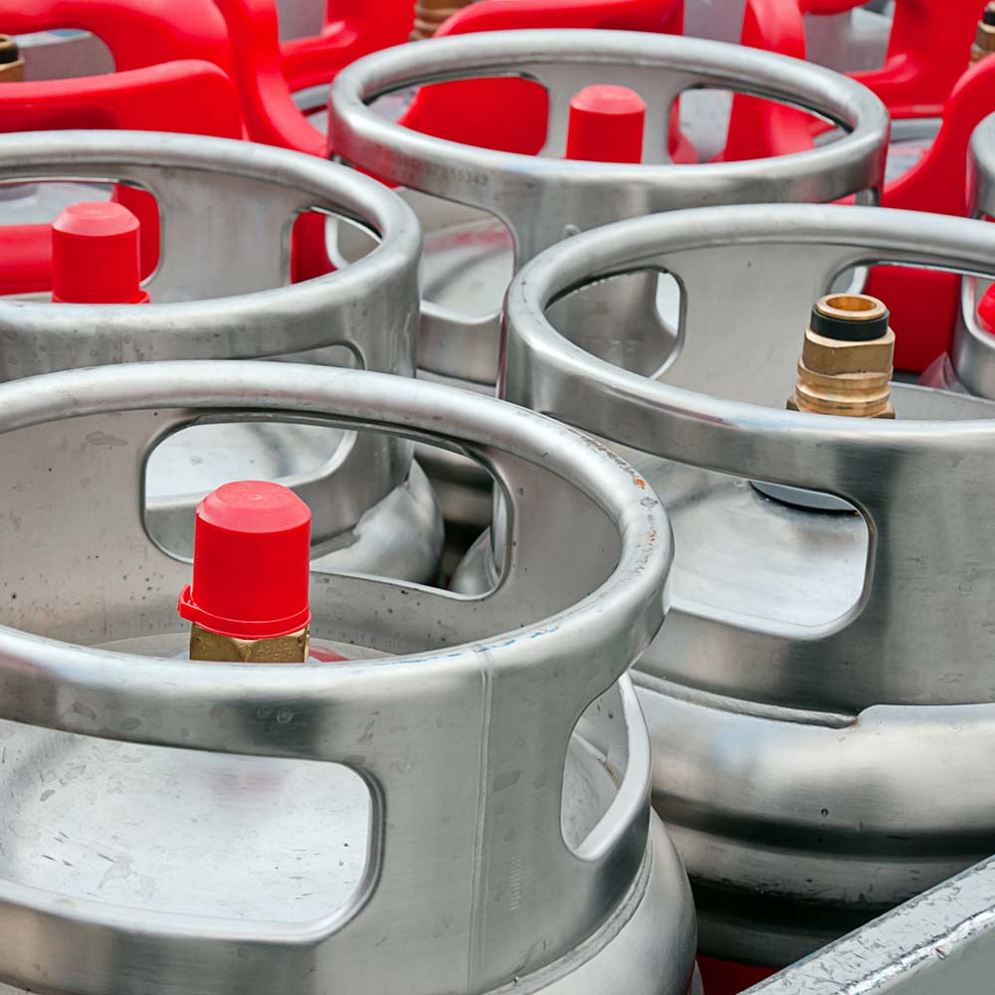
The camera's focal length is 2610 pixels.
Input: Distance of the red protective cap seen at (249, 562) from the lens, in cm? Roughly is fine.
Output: 73 cm or so.
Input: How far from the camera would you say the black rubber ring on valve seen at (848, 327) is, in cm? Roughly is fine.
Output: 91 cm or so.
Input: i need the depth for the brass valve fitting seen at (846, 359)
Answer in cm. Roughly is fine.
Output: Maybe 91 cm.
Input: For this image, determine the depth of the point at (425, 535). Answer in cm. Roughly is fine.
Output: The depth is 94 cm.
